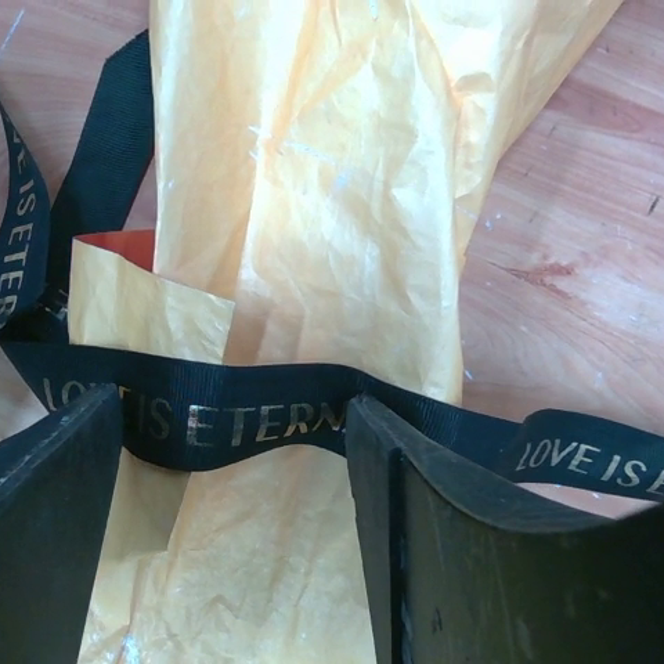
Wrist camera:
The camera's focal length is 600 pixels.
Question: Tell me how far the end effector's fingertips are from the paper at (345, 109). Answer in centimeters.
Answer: 7.5 cm.

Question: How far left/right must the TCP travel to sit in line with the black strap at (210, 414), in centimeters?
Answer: 0.4 cm left.

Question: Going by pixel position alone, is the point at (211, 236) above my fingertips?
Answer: Yes.

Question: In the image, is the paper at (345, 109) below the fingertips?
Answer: No.

